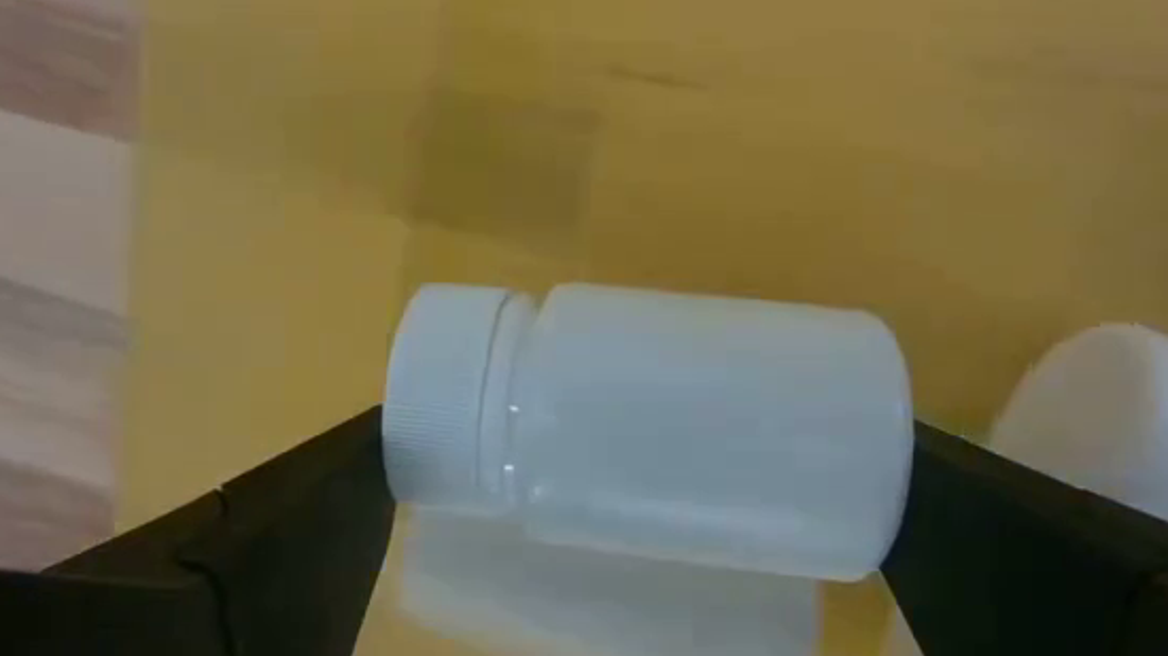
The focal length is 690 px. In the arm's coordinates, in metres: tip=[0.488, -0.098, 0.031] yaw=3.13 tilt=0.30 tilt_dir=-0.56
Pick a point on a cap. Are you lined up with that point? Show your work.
Cap: pixel (434, 419)
Spot straight below the gripper: (626, 428)
Gap right in the image ≈ -0.022 m
Gap up in the image ≈ 0.008 m
Image right, in the arm's axes = (cos(yaw), sin(yaw)) = (cos(3.13), sin(3.13)) = (-1.000, 0.012)
Image up, in the arm's axes = (-sin(yaw), cos(yaw)) = (-0.012, -1.000)
Move = gap right × image right + gap up × image up = -0.022 × (-1.000, 0.012) + 0.008 × (-0.012, -1.000) = (0.022, -0.008) m
Target = tip + move = (0.488, -0.098) + (0.022, -0.008) = (0.510, -0.106) m
Length of the move = √(0.022² + (-0.008)²) = 0.023 m
Lined up (within 0.02 m)? 0.023 ≥ 0.02, so no
